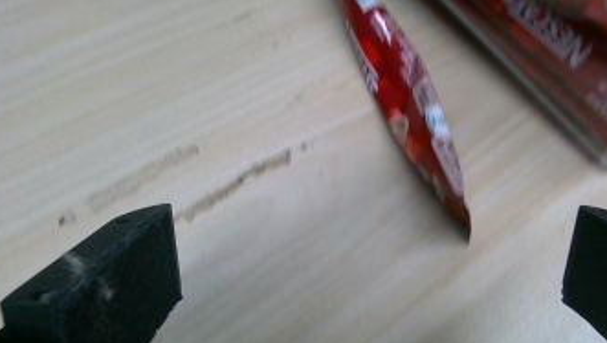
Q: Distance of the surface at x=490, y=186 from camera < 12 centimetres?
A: No.
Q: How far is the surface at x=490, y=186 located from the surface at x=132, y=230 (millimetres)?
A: ~126 millimetres.
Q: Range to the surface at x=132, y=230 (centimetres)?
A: ~7.6 centimetres.
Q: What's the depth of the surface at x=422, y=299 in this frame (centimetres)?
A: ~12.8 centimetres.
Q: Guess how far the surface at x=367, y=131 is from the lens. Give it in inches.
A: ~6.4 inches.
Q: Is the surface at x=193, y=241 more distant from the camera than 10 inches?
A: No.
